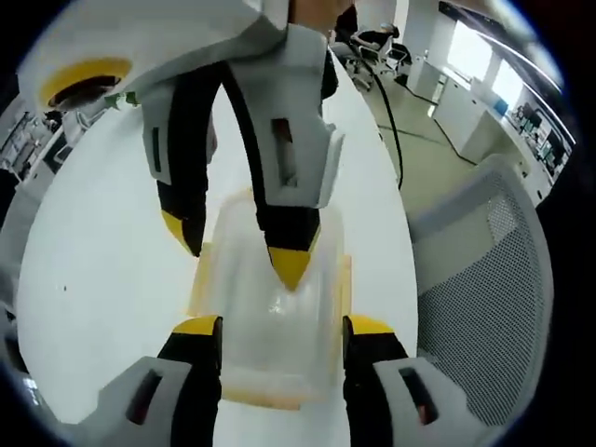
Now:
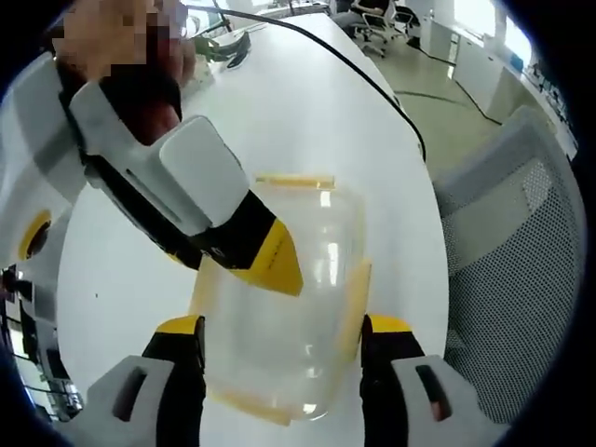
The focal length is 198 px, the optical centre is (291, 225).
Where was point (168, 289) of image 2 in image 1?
[151, 288]
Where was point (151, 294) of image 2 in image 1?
[131, 292]
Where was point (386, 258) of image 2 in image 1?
[364, 273]
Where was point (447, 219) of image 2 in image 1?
[416, 245]
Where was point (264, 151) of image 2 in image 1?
hidden
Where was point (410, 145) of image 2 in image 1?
[389, 180]
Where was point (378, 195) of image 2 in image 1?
[359, 220]
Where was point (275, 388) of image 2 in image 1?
[261, 390]
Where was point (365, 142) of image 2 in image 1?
[351, 173]
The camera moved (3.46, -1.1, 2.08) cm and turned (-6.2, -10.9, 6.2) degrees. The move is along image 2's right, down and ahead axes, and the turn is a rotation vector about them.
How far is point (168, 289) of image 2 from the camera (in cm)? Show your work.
In image 1: (151, 288)
Lens distortion: too large to triangulate
Estimated depth ≈ 22.1 cm
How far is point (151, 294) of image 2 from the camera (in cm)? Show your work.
In image 1: (131, 292)
Lens distortion: too large to triangulate
Estimated depth ≈ 22.4 cm
